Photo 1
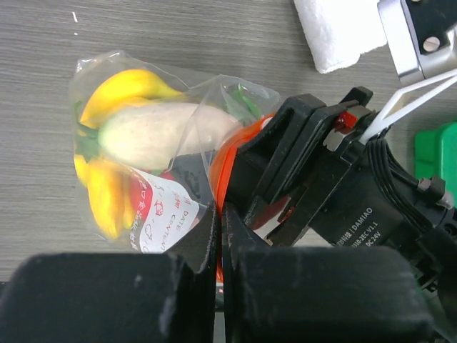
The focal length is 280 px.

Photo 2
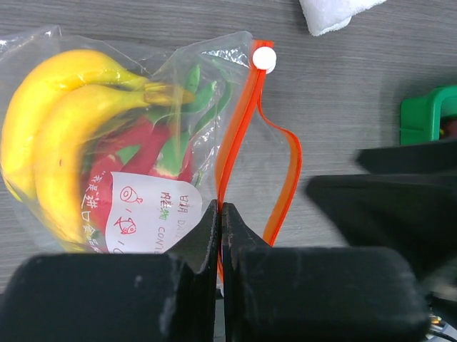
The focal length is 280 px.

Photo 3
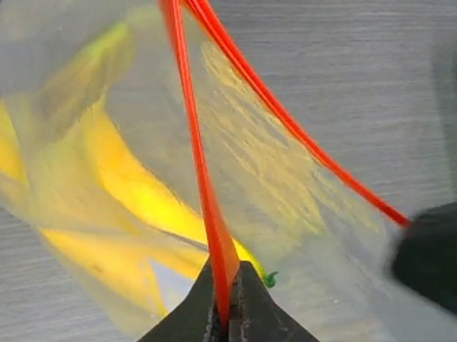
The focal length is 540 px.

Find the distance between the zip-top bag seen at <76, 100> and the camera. about 13.8in
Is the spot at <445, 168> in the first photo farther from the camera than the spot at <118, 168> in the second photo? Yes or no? yes
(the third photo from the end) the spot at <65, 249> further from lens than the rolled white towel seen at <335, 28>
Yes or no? yes
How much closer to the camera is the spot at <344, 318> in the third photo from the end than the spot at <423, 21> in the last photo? 16.1in
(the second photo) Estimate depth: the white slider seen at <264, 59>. about 5.9in
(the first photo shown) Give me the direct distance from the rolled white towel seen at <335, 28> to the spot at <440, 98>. about 7.8in
